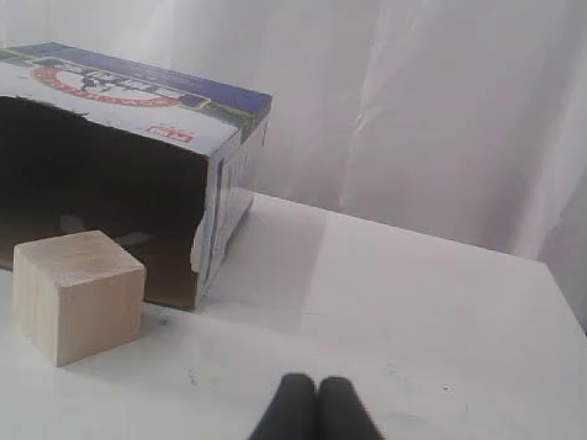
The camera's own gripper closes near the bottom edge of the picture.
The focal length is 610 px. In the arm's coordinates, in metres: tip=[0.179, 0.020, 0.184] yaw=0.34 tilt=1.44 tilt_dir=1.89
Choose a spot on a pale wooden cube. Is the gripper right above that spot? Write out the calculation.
Pale wooden cube: at (78, 285)
Where the gripper would land: below the picture
Offset right in the picture ≈ -0.125 m
Offset up in the picture ≈ 0.236 m
Picture right, in the arm's axes = (cos(yaw), sin(yaw)) = (cos(0.34), sin(0.34)) = (0.943, 0.333)
Picture up, in the arm's axes = (-sin(yaw), cos(yaw)) = (-0.333, 0.943)
Move = offset right * picture right + offset up * picture up = -0.125 * (0.943, 0.333) + 0.236 * (-0.333, 0.943) = (-0.196, 0.181) m
New position = tip + move = (0.179, 0.020) + (-0.196, 0.181) = (-0.017, 0.201) m
Distance to move = sqrt((-0.196)^2 + 0.181^2) = 0.267 m
Lined up (within 0.02 m)? 0.267 >= 0.02, so no
